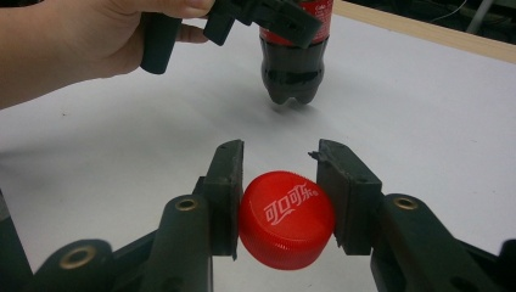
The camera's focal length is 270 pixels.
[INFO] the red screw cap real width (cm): 2.8
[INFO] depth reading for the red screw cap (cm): 7.9
